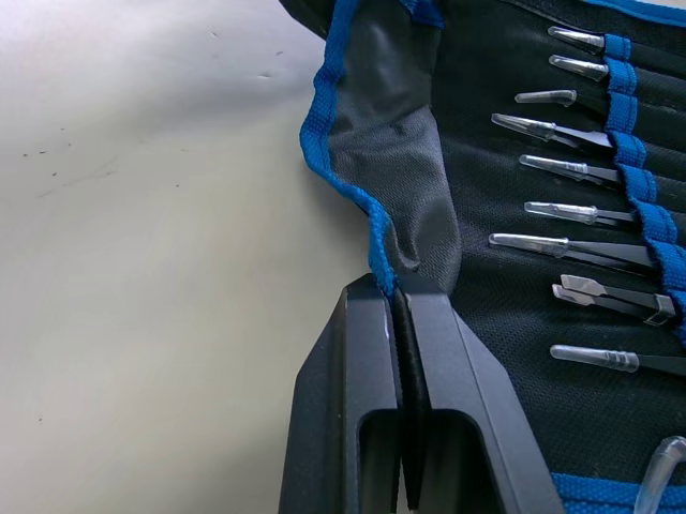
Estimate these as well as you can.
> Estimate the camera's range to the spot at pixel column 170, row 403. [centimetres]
Roughly 10.2 cm
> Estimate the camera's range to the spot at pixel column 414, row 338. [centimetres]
Roughly 6.8 cm
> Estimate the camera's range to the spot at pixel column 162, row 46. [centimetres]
Roughly 18.2 cm
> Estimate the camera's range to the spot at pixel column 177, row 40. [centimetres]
Roughly 18.6 cm
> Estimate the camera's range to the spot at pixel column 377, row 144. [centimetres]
Roughly 14.8 cm
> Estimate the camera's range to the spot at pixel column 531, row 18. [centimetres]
Roughly 17.7 cm
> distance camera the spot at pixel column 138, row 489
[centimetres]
Roughly 9.1 cm
